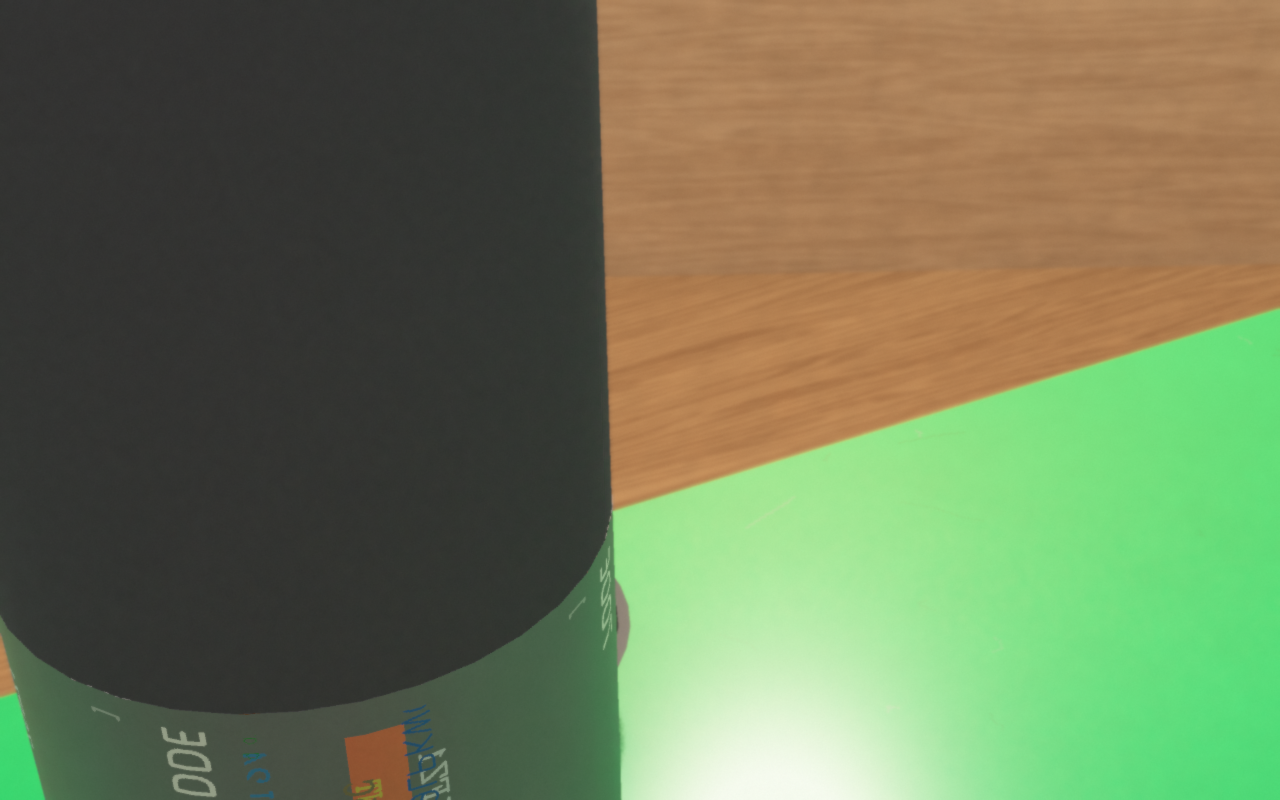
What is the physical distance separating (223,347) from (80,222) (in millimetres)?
20

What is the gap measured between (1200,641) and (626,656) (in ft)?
0.490

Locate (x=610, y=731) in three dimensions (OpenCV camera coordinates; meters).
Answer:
(-0.004, 0.049, 0.267)

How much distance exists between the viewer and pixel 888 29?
2.336 m

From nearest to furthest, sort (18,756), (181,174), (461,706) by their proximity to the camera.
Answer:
(181,174) → (461,706) → (18,756)

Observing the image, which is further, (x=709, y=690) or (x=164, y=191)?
(x=709, y=690)

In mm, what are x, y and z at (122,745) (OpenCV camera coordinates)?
(-66, 44, 228)

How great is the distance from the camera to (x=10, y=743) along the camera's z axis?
44.1 cm

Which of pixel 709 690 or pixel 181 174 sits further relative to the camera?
pixel 709 690

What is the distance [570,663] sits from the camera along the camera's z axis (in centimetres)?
24.5

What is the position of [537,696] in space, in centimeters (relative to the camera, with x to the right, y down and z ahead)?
(-1.4, 4.0, 24.0)

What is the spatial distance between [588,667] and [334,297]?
80mm

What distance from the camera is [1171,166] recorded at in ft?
8.024

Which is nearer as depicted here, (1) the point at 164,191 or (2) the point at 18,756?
(1) the point at 164,191

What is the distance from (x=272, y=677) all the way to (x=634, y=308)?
2239 millimetres

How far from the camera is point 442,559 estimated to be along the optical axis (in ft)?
0.710

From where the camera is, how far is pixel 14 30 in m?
0.180

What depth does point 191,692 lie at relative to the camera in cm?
21.9

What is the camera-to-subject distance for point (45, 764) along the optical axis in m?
0.247

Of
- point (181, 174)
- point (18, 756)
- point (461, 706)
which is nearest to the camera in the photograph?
point (181, 174)

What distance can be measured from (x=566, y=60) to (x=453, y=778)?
9.5 cm

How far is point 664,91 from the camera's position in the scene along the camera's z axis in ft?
7.805

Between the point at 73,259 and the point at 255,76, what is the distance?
2.9cm
